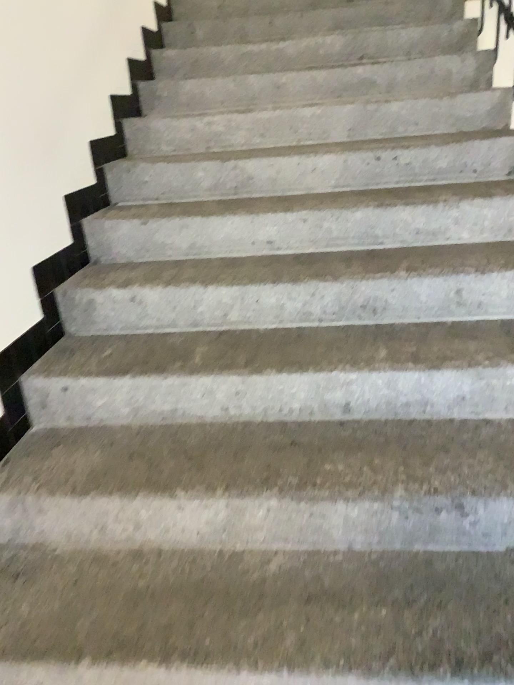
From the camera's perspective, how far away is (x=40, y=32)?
5.61 ft

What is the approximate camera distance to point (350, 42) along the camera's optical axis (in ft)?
9.30

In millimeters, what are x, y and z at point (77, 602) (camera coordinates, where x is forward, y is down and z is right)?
(1180, 554, -369)

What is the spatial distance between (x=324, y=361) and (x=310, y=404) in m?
0.12

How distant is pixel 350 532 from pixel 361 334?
55 cm

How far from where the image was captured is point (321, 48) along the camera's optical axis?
2.83 metres

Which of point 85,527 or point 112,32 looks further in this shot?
point 112,32

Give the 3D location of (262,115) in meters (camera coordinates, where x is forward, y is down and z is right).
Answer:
(2.44, -0.94, 0.03)

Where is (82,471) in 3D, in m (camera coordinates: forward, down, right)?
(1.35, 0.32, -0.41)

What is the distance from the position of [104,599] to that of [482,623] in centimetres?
75

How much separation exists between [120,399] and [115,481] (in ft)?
0.95

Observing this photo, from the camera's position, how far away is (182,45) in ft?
9.76

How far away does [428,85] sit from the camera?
97.6 inches

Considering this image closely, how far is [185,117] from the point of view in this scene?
97.4 inches

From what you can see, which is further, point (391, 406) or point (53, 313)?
point (53, 313)

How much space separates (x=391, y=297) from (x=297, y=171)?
0.75 m

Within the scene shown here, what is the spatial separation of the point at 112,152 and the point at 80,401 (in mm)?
1140

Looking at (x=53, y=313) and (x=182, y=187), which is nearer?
(x=53, y=313)

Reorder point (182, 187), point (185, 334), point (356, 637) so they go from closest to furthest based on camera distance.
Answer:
point (356, 637) → point (185, 334) → point (182, 187)

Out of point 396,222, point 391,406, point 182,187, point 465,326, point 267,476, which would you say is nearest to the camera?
point 267,476

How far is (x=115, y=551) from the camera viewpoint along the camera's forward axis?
1306 mm

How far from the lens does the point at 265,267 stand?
5.88ft

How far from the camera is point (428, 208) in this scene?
1.90 metres
